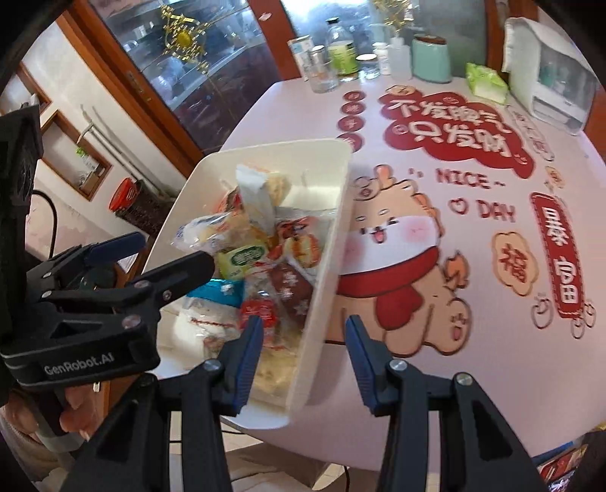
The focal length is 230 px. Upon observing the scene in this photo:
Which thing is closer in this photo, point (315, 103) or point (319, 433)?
point (319, 433)

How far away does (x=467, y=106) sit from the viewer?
343mm

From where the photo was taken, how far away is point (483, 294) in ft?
0.693

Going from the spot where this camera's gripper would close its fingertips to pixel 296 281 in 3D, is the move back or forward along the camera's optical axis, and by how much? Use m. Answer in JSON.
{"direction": "forward", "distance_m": 0.089}

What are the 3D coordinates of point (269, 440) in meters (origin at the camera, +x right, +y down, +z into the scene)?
(-0.041, 0.214, 0.212)

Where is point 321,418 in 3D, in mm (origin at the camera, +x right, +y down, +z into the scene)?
(19, 174, 212)

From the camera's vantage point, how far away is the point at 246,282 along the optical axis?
246 mm

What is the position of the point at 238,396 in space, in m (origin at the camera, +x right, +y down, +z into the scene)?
(-0.024, 0.049, 0.072)

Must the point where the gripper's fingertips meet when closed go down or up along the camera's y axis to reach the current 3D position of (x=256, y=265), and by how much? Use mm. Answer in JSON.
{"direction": "up", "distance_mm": 31}

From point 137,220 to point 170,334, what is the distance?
43.61 inches

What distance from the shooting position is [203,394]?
6.2 cm

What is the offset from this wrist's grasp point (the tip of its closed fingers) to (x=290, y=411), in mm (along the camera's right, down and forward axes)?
(-12, 84, 28)

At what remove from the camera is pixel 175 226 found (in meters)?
0.302

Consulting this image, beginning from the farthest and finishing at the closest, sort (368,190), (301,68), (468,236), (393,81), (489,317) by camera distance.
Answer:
(301,68) > (393,81) > (368,190) > (468,236) > (489,317)

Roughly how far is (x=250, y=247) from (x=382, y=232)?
168 millimetres

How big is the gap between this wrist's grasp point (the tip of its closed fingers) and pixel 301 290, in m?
0.086

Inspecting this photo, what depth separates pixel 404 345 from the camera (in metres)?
0.221

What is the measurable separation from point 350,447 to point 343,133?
49.0cm

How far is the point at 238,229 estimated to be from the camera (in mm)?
291

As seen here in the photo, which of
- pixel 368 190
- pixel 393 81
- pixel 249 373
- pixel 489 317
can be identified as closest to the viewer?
pixel 249 373

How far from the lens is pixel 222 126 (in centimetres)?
90.3

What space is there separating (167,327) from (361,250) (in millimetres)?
302

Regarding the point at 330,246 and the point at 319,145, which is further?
the point at 319,145

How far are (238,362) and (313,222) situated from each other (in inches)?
7.26

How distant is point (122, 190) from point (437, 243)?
4.419ft

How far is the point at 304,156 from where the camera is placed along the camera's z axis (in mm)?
294

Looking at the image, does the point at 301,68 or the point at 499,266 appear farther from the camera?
the point at 301,68
